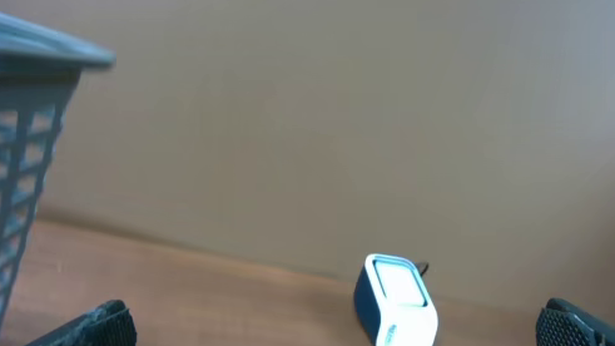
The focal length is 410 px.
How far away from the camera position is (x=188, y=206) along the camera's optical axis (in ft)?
2.066

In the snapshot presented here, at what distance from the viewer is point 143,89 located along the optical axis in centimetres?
57.4

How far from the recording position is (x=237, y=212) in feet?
2.101

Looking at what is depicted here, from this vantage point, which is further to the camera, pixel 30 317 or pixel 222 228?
pixel 222 228

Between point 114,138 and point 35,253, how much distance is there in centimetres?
17.5

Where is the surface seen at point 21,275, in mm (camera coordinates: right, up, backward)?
(-318, -114, -475)

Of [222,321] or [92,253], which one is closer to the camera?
[222,321]

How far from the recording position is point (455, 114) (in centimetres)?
62.7

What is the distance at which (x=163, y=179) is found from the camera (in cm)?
61.4

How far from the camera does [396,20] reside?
22.69 inches

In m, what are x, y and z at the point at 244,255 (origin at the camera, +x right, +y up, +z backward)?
(-0.099, -0.132, -0.662)

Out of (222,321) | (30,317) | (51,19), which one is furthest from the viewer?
(51,19)

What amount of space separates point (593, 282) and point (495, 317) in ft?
0.743

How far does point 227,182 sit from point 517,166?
48.0 centimetres

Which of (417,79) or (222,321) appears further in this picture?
(417,79)

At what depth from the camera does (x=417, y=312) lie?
524mm

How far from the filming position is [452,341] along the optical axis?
0.603m

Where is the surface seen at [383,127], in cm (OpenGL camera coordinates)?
(11.9, 7.1, -62.3)

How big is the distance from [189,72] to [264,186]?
0.639 feet

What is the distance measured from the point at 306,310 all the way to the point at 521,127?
0.451m

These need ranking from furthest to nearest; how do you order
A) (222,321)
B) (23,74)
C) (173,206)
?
1. (173,206)
2. (222,321)
3. (23,74)

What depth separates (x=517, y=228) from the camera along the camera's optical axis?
701 millimetres

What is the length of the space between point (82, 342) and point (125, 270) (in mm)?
509
